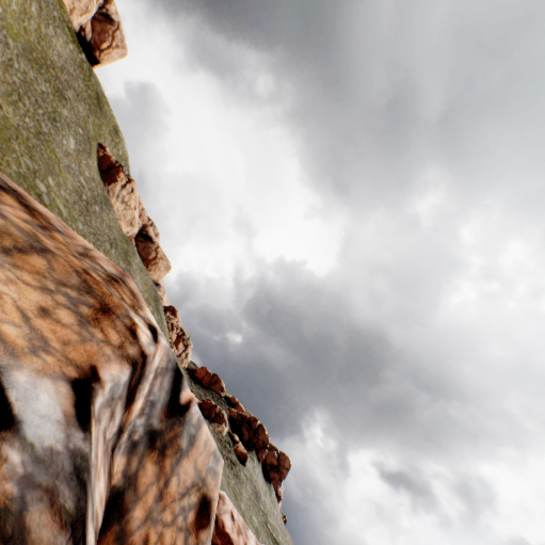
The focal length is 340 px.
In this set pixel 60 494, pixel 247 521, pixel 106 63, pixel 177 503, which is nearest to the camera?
pixel 60 494

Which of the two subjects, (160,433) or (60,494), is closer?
(60,494)

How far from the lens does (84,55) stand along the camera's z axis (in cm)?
6454

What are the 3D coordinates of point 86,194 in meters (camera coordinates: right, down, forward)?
(-23.19, -9.45, 42.46)

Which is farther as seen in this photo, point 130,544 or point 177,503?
point 177,503

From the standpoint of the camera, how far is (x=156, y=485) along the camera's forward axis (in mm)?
4814

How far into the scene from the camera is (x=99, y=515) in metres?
2.95

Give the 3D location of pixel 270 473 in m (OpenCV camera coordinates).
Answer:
(-0.66, 41.16, 66.69)

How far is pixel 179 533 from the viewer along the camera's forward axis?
504cm

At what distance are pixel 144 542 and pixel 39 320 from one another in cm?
355

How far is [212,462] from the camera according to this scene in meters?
6.28

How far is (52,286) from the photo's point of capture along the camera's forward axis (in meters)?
3.58

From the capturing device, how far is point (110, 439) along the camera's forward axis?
3.75 m

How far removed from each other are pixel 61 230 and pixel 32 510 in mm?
4076

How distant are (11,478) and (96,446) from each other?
114 centimetres

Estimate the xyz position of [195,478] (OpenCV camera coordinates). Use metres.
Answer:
(-1.37, 3.64, 5.70)

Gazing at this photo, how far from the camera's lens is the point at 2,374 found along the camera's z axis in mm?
2297

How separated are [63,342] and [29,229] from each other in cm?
171

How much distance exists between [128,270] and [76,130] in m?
20.7

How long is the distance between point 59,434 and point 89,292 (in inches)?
78.4

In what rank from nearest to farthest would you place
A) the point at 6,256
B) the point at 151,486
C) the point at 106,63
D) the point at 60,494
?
the point at 60,494 < the point at 6,256 < the point at 151,486 < the point at 106,63

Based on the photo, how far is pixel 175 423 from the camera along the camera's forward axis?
539 centimetres

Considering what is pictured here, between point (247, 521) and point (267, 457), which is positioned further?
point (267, 457)
